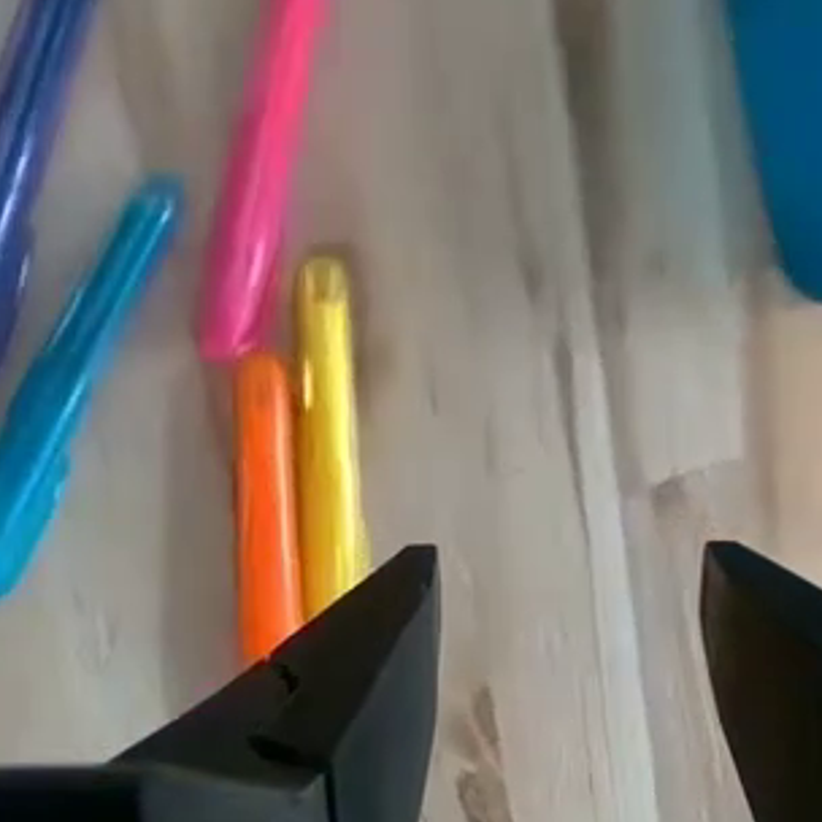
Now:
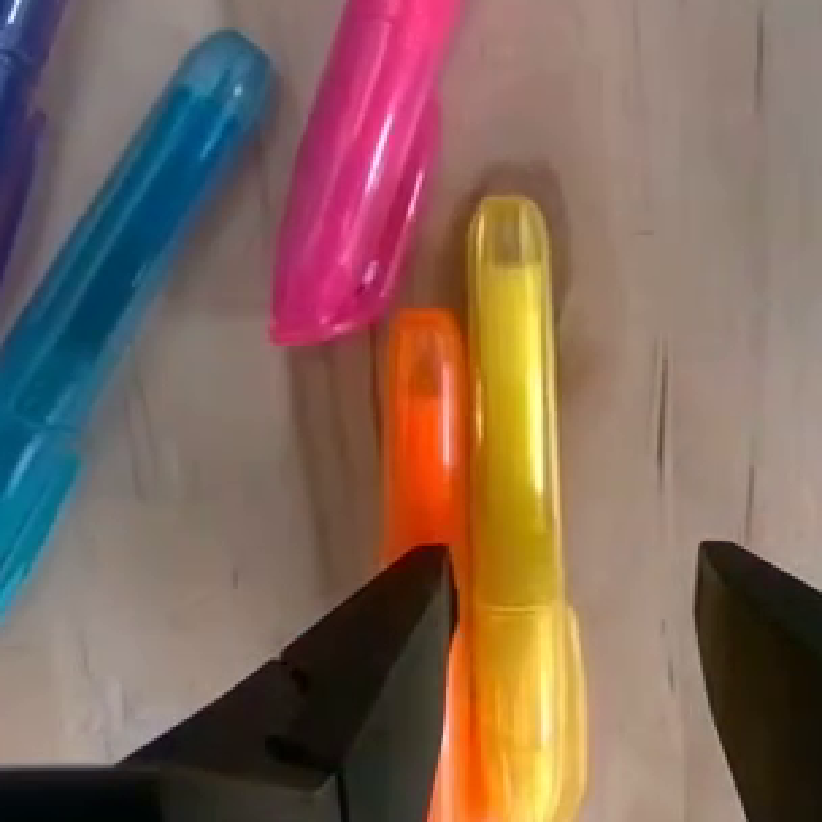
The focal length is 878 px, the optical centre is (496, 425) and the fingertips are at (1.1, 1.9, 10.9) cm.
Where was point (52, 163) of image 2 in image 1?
[35, 266]
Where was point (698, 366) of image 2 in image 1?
[445, 351]
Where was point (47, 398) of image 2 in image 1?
[56, 414]
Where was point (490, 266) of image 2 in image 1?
[314, 302]
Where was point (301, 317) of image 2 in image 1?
[216, 343]
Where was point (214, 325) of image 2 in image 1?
[149, 358]
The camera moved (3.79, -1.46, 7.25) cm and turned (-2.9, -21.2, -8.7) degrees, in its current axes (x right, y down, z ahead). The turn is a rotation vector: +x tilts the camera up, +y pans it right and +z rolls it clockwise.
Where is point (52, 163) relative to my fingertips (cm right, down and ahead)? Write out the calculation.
Match in image 1: (35, 266)
Lens distortion: small
With the camera's turn undone = (35, 266) rotated by (2.9, 21.2, 8.7) degrees = (421, 200)
Disparity in x = 421 - 52 = 369 px
Pixels from centre = 421 - 496 = -75 px
Depth = (focal length · move right - pixels from centre · move ahead) / disparity = (878 · 3.79 - (-75) · 7.25) / 369 = (3327.62 - (-543.75)) / 369 = 3871.37 / 369 = 10.5 cm
Right of the camera = (x - centre x) · depth / focal length = (52 - 496) · 10.5 / 878 = -5.3 cm
Down from the camera = (y - centre y) · depth / focal length = (163 - 425) · 10.5 / 878 = -3.1 cm
Offset = (right, down, depth) - fingertips = (-5.3, -3.1, 10.5) - (1.1, 1.9, 10.9) = (-6.4, -5.0, -0.4) cm
Between the fingers? no
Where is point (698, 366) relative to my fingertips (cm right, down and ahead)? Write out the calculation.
Match in image 1: (445, 351)
Lens distortion: small
With the camera's turn undone = (445, 351) rotated by (2.9, 21.2, 8.7) degrees = (795, 319)
Disparity in x = 795 - 698 = 97 px
Pixels from centre = 795 - 496 = 299 px
Depth = (focal length · move right - pixels from centre · move ahead) / disparity = (878 · 3.79 - 299 · 7.25) / 97 = (3327.62 - 2167.75) / 97 = 1159.87 / 97 = 12.0 cm
Right of the camera = (x - centre x) · depth / focal length = (698 - 496) · 12.0 / 878 = 2.8 cm
Down from the camera = (y - centre y) · depth / focal length = (366 - 425) · 12.0 / 878 = -0.8 cm
Offset = (right, down, depth) - fingertips = (2.8, -0.8, 12.0) - (1.1, 1.9, 10.9) = (1.7, -2.7, 1.1) cm
Between the fingers? no
